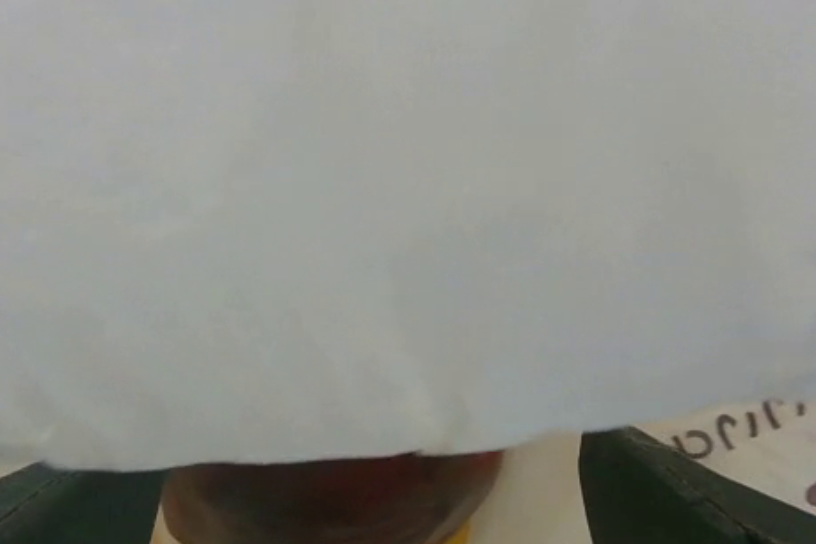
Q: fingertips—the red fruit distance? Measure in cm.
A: 2.1 cm
